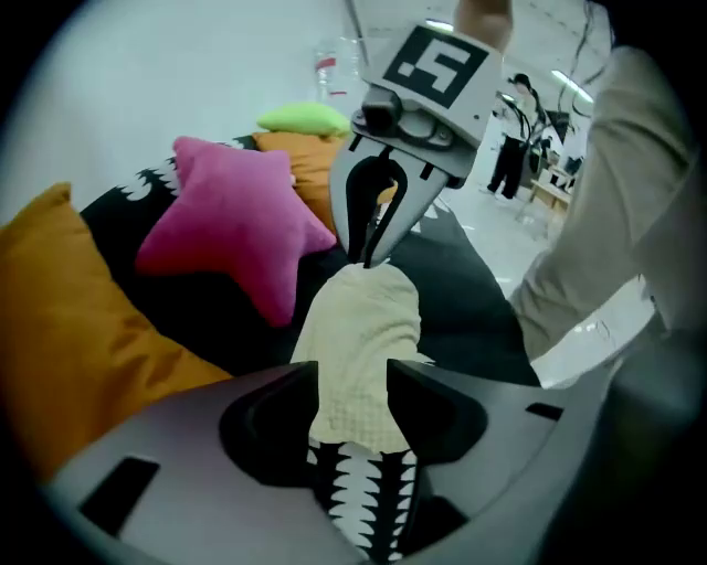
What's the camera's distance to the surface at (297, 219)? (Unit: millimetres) Somewhere near 261 mm.
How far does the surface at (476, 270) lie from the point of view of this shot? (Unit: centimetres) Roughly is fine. The camera is 31 cm from the surface at (476, 270).
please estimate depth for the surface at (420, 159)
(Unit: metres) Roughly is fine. Roughly 0.11 m from the viewpoint.
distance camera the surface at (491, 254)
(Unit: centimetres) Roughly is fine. 101 cm or so.
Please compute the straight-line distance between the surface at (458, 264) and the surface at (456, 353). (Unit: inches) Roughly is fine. roughly 8 in
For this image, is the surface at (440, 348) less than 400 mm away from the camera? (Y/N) Y
